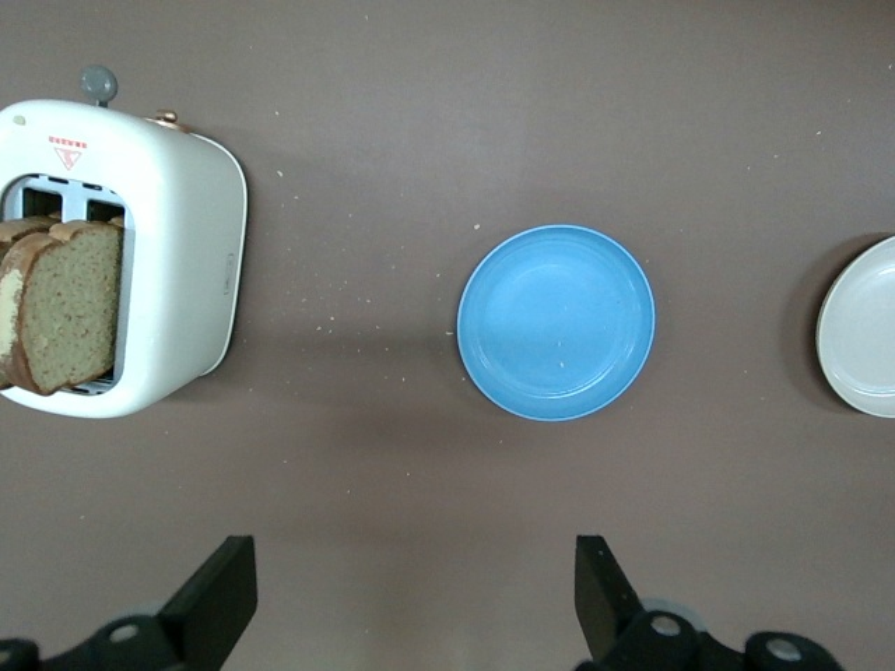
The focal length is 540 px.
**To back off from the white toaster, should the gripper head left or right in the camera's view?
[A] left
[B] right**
[B]

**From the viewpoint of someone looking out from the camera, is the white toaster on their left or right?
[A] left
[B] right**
[A]

